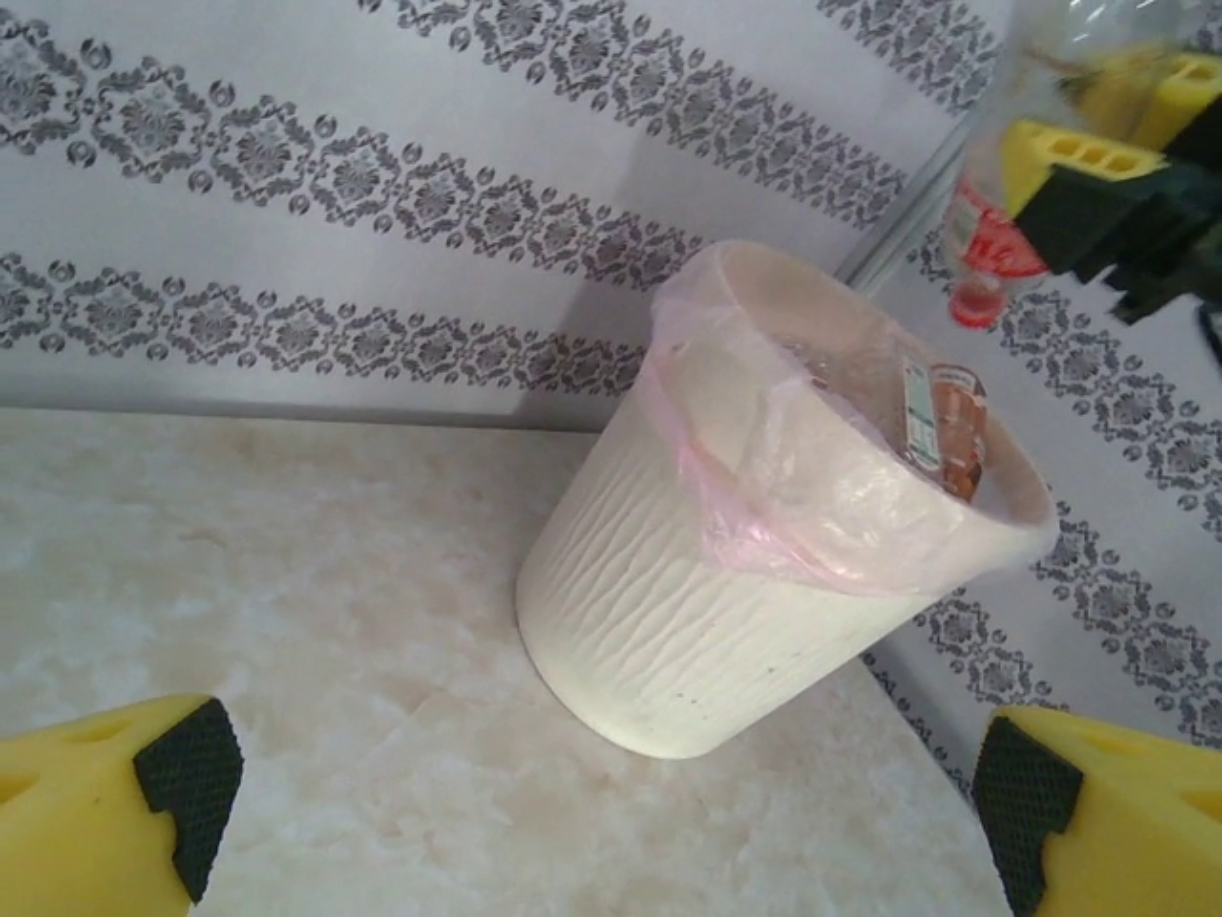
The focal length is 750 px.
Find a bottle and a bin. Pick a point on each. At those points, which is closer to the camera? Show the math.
Bottle: pixel (1072, 46), depth ≈ 32.1 cm
Bin: pixel (736, 539), depth ≈ 40.2 cm
Depths: 32.1 < 40.2
Answer: bottle
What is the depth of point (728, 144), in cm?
63.3
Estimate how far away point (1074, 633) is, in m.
0.711
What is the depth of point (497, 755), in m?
0.484
